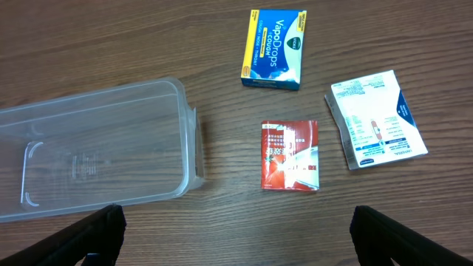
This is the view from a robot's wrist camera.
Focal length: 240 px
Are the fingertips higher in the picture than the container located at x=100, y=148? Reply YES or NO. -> NO
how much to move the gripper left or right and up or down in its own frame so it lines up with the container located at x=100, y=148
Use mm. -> left: 210; down: 106
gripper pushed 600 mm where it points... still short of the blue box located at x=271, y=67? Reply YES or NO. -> NO
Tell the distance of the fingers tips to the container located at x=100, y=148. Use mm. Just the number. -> 347
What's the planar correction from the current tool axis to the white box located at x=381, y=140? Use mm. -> right: 170; down: 52
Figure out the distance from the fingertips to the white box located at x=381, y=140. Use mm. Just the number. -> 252
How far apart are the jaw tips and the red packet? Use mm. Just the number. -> 222
